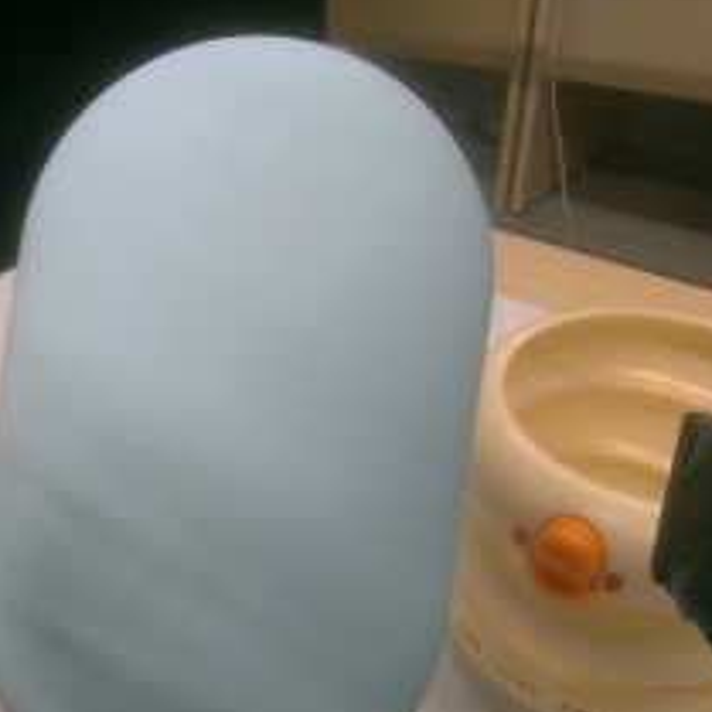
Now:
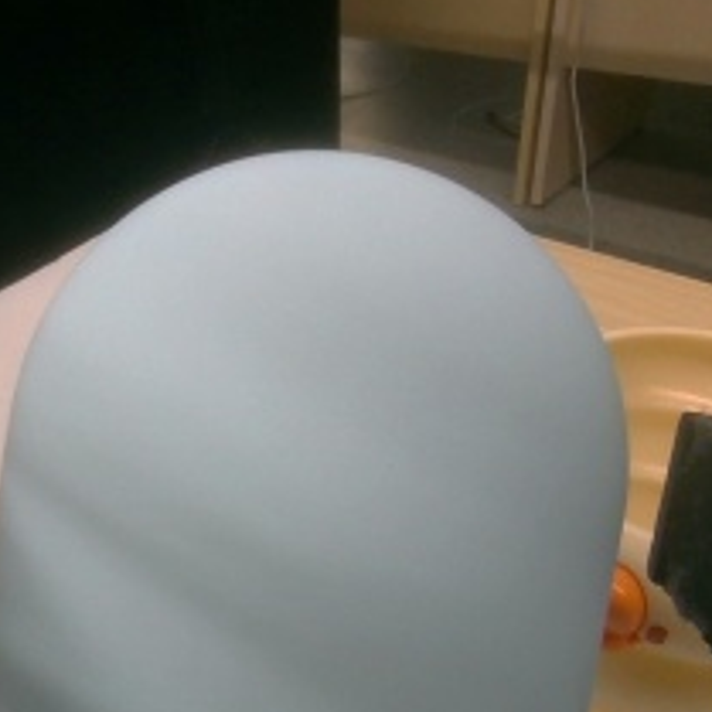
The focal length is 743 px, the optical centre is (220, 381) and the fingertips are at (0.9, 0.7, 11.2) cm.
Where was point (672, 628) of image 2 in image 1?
[631, 580]
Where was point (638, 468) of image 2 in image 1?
[607, 444]
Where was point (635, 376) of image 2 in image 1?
[600, 355]
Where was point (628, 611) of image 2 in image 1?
[584, 560]
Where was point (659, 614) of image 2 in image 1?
[618, 566]
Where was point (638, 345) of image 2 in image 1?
[602, 325]
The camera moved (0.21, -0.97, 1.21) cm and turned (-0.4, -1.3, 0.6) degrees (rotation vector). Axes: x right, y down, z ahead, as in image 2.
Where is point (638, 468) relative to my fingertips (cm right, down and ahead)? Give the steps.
In image 1: (607, 444)
Lens distortion: small
With the camera's turn undone = (607, 444) rotated by (0.4, 1.3, -0.6) degrees = (629, 435)
Shift in y = 435 - 468 = -33 px
Pixels from centre = 435 - 381 = 54 px
Depth = (focal length × move down - pixels from centre × move ahead) / shift = (743 × (-0.97) - 54 × 1.21) / (-33) = (-720.71 - 65.34) / (-33) = -786.05 / (-33) = 23.8 cm
Right of the camera = (x - centre x) × depth / focal length = (638 - 220) × 23.8 / 743 = 13.4 cm
Down from the camera = (y - centre y) × depth / focal length = (468 - 381) × 23.8 / 743 = 2.8 cm
From the fingertips = (right, down, depth) - fingertips = (13.4, 2.8, 23.8) - (0.9, 0.7, 11.2) = (12.5, 2.1, 12.6) cm
If I closed now, would that point be between the fingertips? no
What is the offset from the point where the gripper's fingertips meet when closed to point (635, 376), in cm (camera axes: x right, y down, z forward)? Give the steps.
In image 1: (600, 355)
Lens distortion: small
With the camera's turn undone = (600, 355) rotated by (0.4, 1.3, -0.6) degrees = (621, 345)
Shift in y = 345 - 376 = -31 px
Pixels from centre = 345 - 381 = -36 px
Depth = (focal length × move down - pixels from centre × move ahead) / shift = (743 × (-0.97) - (-36) × 1.21) / (-31) = (-720.71 - (-43.56)) / (-31) = -677.15 / (-31) = 21.8 cm
Right of the camera = (x - centre x) × depth / focal length = (635 - 220) × 21.8 / 743 = 12.2 cm
Down from the camera = (y - centre y) × depth / focal length = (376 - 381) × 21.8 / 743 = -0.1 cm
From the fingertips = (right, down, depth) - fingertips = (12.2, -0.1, 21.8) - (0.9, 0.7, 11.2) = (11.3, -0.8, 10.6) cm
If I closed now, would that point be between the fingertips? no
